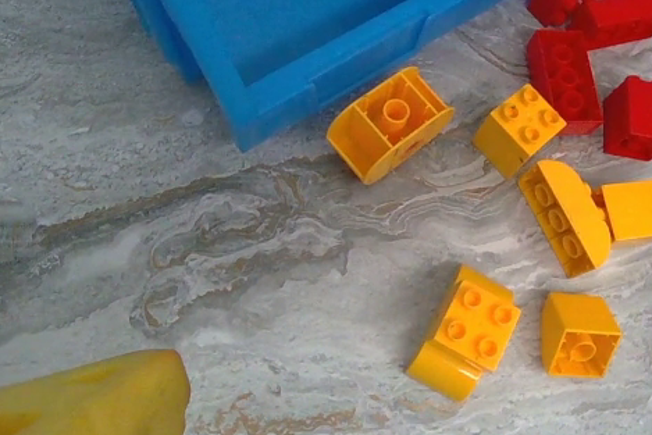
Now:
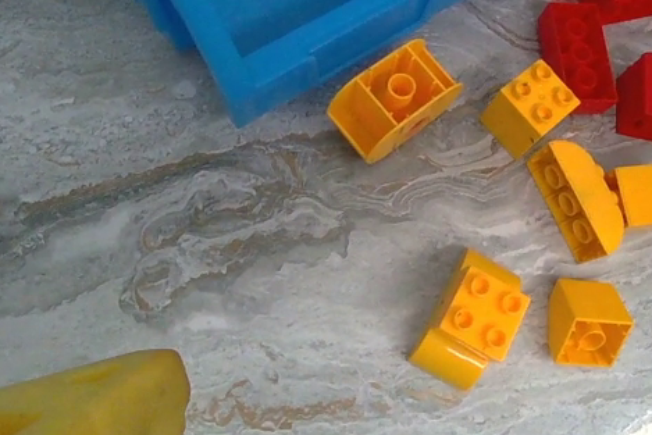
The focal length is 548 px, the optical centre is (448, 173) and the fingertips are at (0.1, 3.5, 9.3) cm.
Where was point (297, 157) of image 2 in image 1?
[299, 179]
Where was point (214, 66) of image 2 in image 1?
[221, 95]
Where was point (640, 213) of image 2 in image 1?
[626, 228]
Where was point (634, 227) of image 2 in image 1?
[621, 241]
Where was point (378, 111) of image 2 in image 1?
[375, 135]
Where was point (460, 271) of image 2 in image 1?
[454, 286]
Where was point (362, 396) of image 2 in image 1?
[361, 408]
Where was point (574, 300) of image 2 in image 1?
[564, 312]
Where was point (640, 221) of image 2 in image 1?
[626, 236]
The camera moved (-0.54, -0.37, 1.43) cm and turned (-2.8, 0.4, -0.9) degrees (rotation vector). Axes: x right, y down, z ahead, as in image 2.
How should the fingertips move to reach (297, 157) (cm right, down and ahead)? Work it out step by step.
Match in image 1: (299, 179)
Lens distortion: small
With the camera's turn undone = (299, 179) rotated by (2.8, -0.4, 0.9) degrees = (295, 150)
Disparity in y = 150 − 157 = -7 px, too small to triangulate
Depth by eye ≈ 27.8 cm
Right of the camera = (x − centre x) × depth ÷ focal length = (297 − 448) × 27.8 ÷ 548 = -7.7 cm
Down from the camera = (y − centre y) × depth ÷ focal length = (157 − 173) × 27.8 ÷ 548 = -0.8 cm
Offset = (right, down, depth) − fingertips = (-7.7, -0.8, 27.8) − (0.1, 3.5, 9.3) = (-7.8, -4.3, 18.5) cm
Between the fingers? no
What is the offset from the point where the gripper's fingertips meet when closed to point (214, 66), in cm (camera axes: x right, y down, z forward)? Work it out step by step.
Match in image 1: (221, 95)
Lens distortion: small
With the camera's turn undone = (221, 95) rotated by (2.8, -0.4, 0.9) degrees = (216, 64)
Disparity in x = 216 − 214 = 2 px, too small to triangulate
Depth by eye ≈ 21.1 cm
Right of the camera = (x − centre x) × depth ÷ focal length = (214 − 448) × 21.1 ÷ 548 = -9.0 cm
Down from the camera = (y − centre y) × depth ÷ focal length = (66 − 173) × 21.1 ÷ 548 = -4.1 cm
Offset = (right, down, depth) − fingertips = (-9.0, -4.1, 21.1) − (0.1, 3.5, 9.3) = (-9.1, -7.6, 11.8) cm
Between the fingers? no
